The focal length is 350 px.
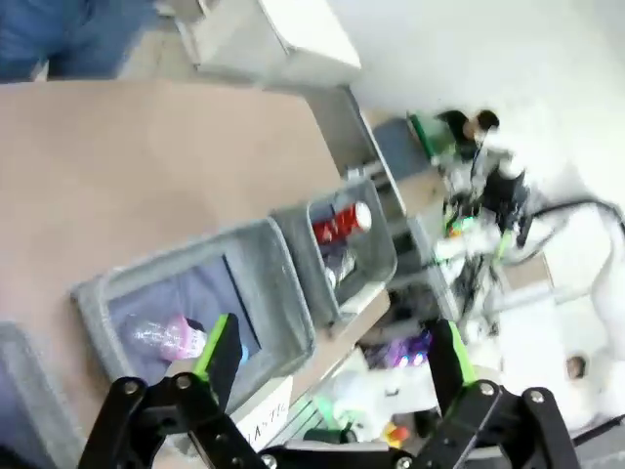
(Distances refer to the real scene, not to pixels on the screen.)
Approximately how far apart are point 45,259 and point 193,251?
207 millimetres

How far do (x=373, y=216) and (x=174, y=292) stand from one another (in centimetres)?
49.6

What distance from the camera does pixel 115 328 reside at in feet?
1.225

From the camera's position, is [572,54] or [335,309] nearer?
[335,309]

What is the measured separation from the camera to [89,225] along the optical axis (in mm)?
394

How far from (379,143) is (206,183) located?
4.156 feet

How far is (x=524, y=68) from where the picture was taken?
7.306ft

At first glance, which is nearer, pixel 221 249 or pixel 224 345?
pixel 224 345

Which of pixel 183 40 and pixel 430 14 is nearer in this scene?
pixel 183 40

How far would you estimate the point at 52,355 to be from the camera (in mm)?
309

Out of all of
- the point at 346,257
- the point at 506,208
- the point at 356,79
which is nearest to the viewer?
the point at 506,208

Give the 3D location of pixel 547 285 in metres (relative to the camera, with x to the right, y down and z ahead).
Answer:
(1.146, 0.224, 1.456)

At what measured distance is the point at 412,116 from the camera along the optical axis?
1599 millimetres

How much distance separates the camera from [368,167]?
71.49 inches

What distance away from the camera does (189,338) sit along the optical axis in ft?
1.451

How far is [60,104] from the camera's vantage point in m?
0.390

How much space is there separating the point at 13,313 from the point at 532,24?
3249 millimetres

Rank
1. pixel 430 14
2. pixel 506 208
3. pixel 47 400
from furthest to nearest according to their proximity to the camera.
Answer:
pixel 430 14 > pixel 506 208 > pixel 47 400

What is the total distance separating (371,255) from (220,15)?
1.767 m

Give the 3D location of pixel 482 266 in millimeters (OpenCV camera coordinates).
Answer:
(1135, 176, 2172)

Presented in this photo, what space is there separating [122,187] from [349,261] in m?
0.507

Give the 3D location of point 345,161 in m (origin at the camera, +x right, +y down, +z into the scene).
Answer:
(0.272, -0.646, 2.881)

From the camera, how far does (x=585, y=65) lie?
191.8 centimetres
